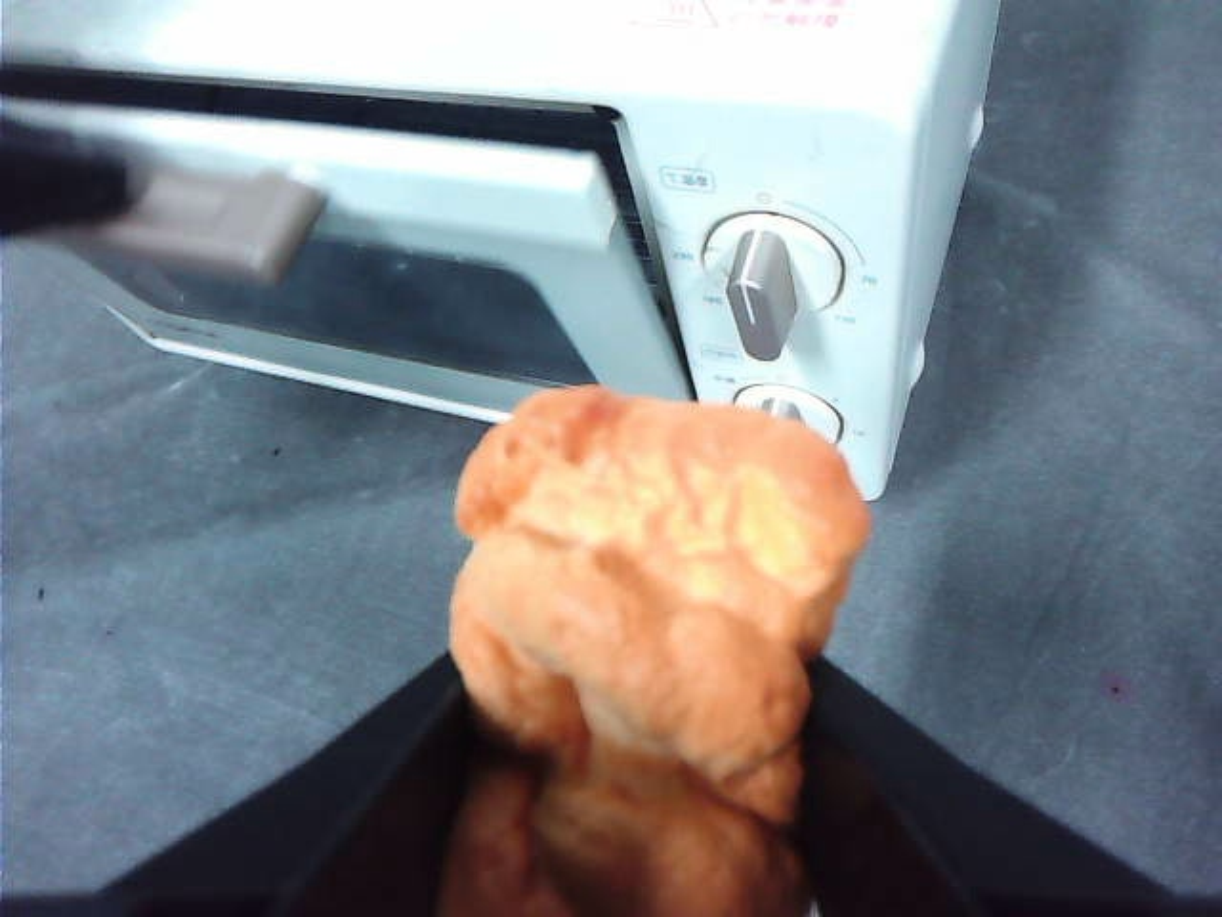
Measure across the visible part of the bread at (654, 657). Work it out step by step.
Physical span ≈ 4.0 cm
Opposite edges: (452, 648), (806, 665)
Span in pixels = sqrt((806 - 452)^2 + (665 - 648)^2) = 354 px
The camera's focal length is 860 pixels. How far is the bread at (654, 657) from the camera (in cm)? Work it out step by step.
Depth = focal length * physical span / span in pixels = 860 * 4.0 / 354 = 9.7 cm
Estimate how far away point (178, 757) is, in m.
0.354
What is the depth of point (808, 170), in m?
0.190
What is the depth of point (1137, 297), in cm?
37.0
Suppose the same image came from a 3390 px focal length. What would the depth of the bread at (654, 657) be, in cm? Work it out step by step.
Depth = focal length * physical span / span in pixels = 3390 * 4.0 / 354 = 38.3 cm
